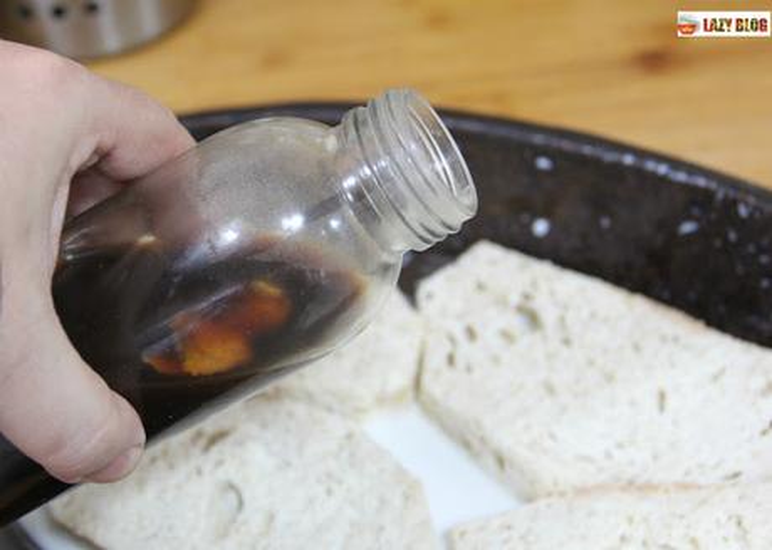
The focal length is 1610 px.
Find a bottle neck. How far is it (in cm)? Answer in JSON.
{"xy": [405, 173], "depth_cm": 36.2}
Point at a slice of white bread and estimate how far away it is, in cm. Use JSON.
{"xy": [365, 366], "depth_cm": 48.1}
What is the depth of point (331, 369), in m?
0.480
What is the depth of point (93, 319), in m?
0.359
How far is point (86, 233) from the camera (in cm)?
37.6
